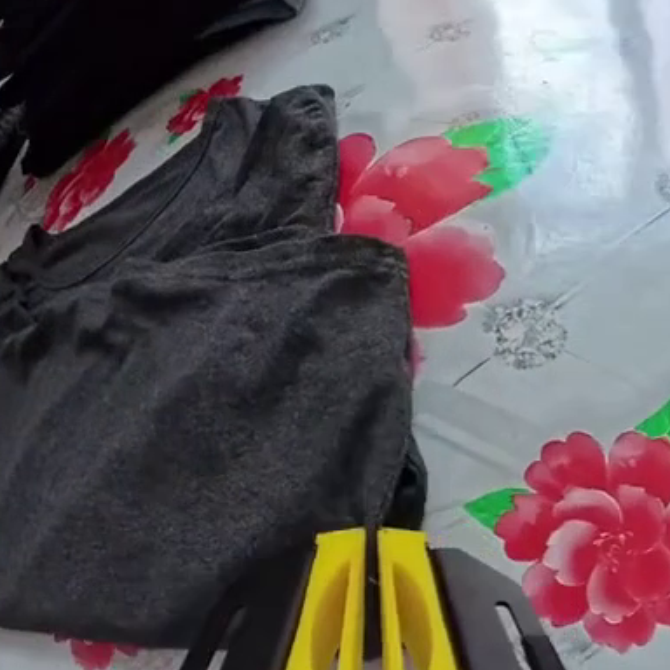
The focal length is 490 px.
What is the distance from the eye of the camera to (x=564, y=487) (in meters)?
0.176

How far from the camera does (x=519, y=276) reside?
0.235 meters

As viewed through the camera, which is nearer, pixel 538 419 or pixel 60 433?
pixel 538 419

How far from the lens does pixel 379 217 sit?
0.292 metres

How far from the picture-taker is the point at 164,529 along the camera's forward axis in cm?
23.5

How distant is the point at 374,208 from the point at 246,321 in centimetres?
9.9

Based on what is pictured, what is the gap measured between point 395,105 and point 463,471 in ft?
0.881

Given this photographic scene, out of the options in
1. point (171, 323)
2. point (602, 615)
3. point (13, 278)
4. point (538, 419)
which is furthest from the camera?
point (13, 278)

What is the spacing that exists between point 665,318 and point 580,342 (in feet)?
0.137

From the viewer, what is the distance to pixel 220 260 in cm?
32.0

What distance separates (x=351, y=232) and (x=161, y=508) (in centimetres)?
18.8

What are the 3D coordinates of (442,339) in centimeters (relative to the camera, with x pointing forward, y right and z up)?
(23.4, 5.0, -0.1)

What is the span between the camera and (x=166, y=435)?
0.261 meters

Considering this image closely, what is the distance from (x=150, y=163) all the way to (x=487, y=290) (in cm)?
38.2

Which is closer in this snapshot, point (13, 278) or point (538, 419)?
point (538, 419)

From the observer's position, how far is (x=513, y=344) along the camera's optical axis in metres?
0.217

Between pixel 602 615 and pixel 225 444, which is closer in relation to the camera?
pixel 602 615

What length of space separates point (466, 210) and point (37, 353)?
1.167 ft

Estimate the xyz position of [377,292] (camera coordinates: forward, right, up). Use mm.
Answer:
(254, 21, 22)

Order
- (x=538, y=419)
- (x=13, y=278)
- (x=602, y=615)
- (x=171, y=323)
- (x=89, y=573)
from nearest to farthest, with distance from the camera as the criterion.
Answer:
(x=602, y=615) < (x=538, y=419) < (x=89, y=573) < (x=171, y=323) < (x=13, y=278)

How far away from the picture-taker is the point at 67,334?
38.1 cm

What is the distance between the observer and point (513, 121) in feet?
0.965

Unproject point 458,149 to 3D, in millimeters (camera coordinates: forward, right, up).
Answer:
(298, 71, 116)
